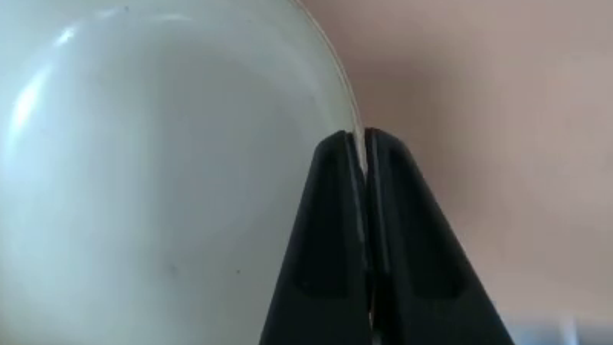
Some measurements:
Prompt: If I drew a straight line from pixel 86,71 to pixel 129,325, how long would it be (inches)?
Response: 3.6 in.

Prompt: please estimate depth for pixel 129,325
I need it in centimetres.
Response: 17.6 cm.

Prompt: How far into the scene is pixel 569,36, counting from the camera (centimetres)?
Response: 17.5 cm.

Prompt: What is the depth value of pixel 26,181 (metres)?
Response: 0.183 m.

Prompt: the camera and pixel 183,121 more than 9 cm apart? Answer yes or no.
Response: Yes.

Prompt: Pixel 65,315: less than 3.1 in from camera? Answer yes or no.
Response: No.

